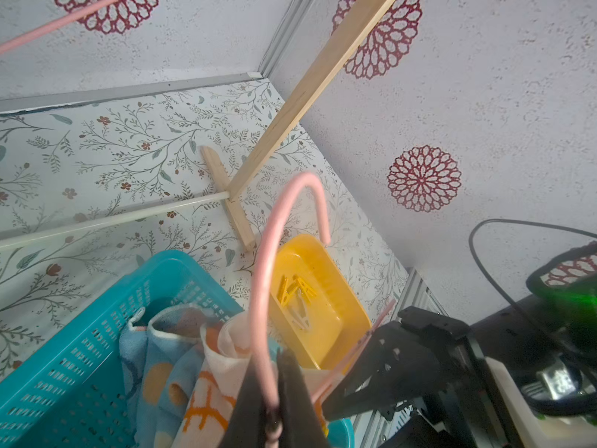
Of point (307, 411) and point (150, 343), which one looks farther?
point (150, 343)

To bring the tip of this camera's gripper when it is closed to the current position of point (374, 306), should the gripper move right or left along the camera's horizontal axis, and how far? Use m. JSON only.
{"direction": "right", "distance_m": 0.188}

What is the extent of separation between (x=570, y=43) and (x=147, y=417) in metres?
0.840

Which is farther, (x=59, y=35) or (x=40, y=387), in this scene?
(x=59, y=35)

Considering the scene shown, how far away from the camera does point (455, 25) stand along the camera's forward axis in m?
0.538

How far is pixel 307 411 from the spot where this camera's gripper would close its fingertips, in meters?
0.029

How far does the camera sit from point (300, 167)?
2.202 ft

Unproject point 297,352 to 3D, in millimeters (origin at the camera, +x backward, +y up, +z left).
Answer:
(-421, -202, 5)

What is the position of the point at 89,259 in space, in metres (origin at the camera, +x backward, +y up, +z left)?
(-0.320, -0.045, 0.285)

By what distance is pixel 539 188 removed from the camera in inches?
22.76

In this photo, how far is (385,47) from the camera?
24.31 inches

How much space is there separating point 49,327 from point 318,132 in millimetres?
742

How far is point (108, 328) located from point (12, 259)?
0.494 feet

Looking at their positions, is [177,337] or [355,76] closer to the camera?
[177,337]

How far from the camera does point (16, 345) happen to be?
25.3 cm

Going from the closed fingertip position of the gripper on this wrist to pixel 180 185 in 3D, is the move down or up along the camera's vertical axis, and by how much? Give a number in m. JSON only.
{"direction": "up", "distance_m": 0.115}

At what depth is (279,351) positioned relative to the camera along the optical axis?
370mm

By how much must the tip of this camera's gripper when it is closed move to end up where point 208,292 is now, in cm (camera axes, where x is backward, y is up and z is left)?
(-20.5, -2.9, 10.4)

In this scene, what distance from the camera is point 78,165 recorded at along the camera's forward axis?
35.2 centimetres

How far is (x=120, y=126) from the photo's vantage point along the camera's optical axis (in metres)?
0.413

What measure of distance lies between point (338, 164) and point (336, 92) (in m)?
0.196

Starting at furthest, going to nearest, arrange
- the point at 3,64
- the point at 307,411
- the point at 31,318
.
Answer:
the point at 3,64 > the point at 31,318 > the point at 307,411

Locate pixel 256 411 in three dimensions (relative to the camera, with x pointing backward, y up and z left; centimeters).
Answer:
(-6.4, -4.5, 1.1)

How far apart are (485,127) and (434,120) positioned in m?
0.101

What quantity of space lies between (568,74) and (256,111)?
2.032 feet

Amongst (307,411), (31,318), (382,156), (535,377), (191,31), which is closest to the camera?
(307,411)

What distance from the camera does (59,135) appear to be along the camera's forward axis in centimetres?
35.2
